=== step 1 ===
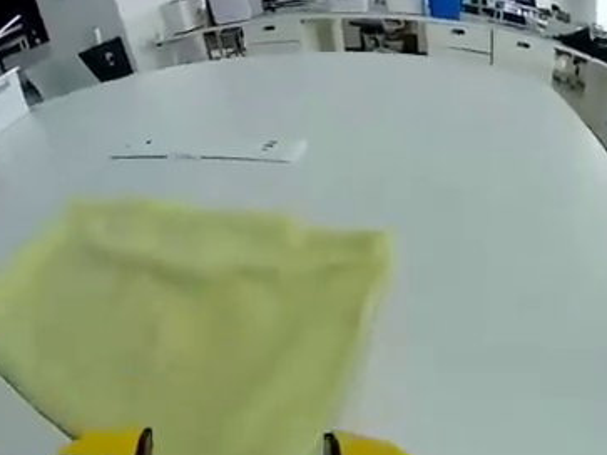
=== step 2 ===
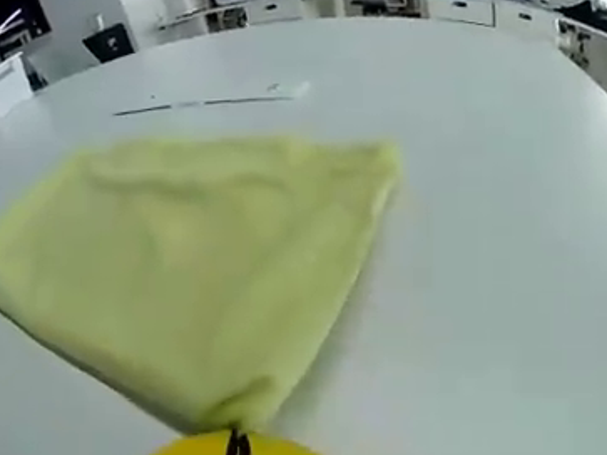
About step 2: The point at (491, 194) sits 21.0 cm from the camera.
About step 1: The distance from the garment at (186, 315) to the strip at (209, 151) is 26.2 cm.
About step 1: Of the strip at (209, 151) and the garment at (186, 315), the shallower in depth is the garment.
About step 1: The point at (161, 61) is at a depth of 247.5 cm.
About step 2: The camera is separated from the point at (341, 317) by 15.5 cm.
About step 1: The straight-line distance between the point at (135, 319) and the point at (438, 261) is 22.2 cm.
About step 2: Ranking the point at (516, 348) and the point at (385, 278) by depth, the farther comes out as the point at (385, 278).
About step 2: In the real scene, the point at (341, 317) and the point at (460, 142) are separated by 19.0 cm, point to point.
